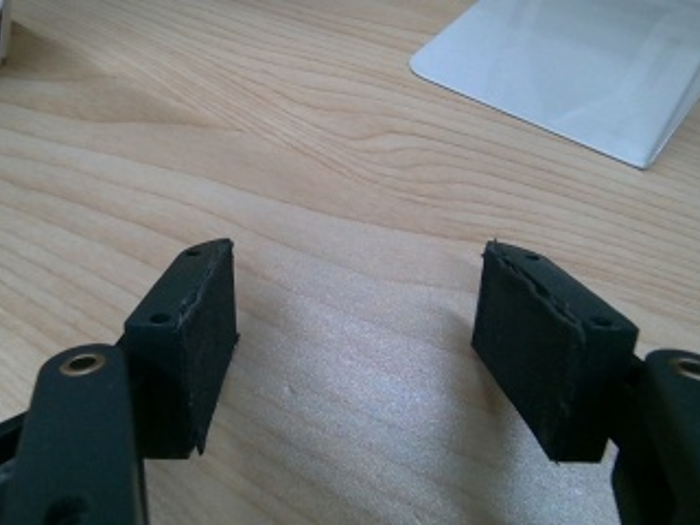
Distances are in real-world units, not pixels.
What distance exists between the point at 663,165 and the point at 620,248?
0.132 feet

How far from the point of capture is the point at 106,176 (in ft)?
0.434

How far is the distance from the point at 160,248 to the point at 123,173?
0.031 meters

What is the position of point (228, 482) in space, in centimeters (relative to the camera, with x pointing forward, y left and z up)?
(8.9, 2.3, -4.2)

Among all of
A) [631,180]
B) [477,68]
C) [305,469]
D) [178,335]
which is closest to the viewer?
[178,335]

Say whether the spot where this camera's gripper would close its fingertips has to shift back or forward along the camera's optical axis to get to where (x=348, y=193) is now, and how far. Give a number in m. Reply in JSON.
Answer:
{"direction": "forward", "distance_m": 0.021}

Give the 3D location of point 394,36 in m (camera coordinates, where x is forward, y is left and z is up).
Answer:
(0.184, -0.017, 0.087)

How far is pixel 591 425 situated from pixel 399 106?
11.6 centimetres

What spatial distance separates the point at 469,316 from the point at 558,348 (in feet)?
0.135

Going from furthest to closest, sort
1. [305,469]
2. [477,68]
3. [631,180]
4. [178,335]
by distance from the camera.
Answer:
[477,68], [631,180], [305,469], [178,335]

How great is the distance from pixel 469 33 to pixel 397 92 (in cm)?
4.9

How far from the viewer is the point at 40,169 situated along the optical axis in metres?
0.132

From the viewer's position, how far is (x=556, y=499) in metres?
0.092

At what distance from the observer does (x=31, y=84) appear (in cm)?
15.5

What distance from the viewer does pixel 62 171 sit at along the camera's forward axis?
0.132 meters

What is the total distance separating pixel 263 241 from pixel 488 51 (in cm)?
11.8

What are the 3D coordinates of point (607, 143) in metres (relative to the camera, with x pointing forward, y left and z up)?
(0.152, -0.079, 0.037)

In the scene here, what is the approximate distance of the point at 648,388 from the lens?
65 mm

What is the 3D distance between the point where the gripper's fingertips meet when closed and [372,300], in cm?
0.5

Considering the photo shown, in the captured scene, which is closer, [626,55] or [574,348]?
[574,348]

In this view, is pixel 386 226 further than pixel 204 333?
Yes

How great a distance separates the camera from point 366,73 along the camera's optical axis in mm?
168

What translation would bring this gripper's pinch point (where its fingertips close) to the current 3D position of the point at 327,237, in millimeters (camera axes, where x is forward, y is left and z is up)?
(12, 7, 13)

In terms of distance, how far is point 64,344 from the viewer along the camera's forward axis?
0.335ft

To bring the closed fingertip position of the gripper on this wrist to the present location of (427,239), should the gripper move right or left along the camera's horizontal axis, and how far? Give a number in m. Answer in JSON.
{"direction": "right", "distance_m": 0.019}

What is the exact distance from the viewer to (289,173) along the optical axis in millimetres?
137
